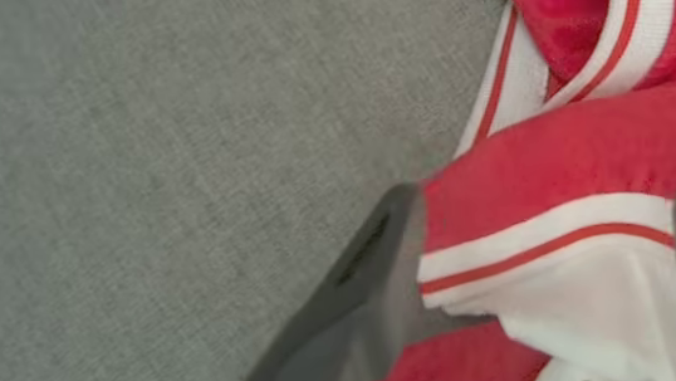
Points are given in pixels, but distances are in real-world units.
- How far is the spot at x=125, y=257 away from the spot at x=289, y=190? Answer in a sentence.
- That's roughly 52 millimeters.
- Of the spot at x=33, y=281 and the spot at x=626, y=138, which is a longer way from the camera? Answer in a sentence.
- My answer is the spot at x=33, y=281.
- What distance is the spot at x=125, y=257 from the camera at? Tell me briefly.
- 211 millimeters or so.
- Does the spot at x=489, y=297 appear deeper in the image than the spot at x=253, y=15?
- no
